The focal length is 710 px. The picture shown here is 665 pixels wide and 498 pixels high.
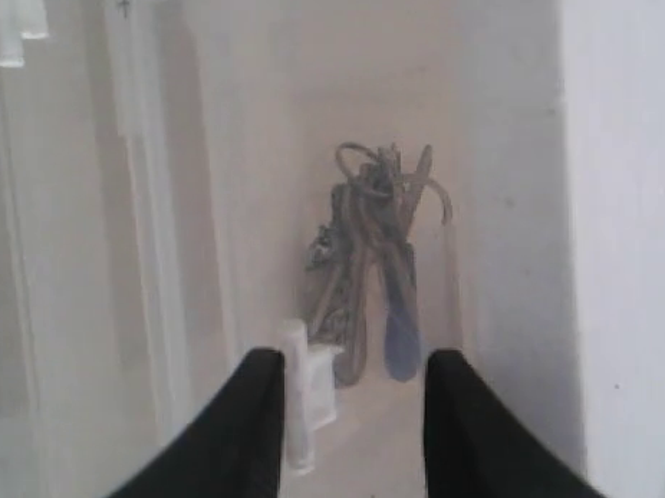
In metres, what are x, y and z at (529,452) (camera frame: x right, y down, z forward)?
(0.023, 0.024, 0.085)

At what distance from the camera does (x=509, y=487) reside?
0.254 feet

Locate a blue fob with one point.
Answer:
(401, 327)

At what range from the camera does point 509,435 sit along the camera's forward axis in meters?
0.089

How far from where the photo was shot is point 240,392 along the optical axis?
0.327 ft

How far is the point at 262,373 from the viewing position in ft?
0.347

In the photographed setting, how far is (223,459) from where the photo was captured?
8.3 centimetres

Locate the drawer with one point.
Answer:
(272,112)

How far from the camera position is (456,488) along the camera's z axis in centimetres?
9.4

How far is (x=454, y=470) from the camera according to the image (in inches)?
3.74

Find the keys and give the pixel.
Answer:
[358, 263]

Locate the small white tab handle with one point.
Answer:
(302, 401)

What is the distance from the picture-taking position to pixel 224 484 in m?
0.078
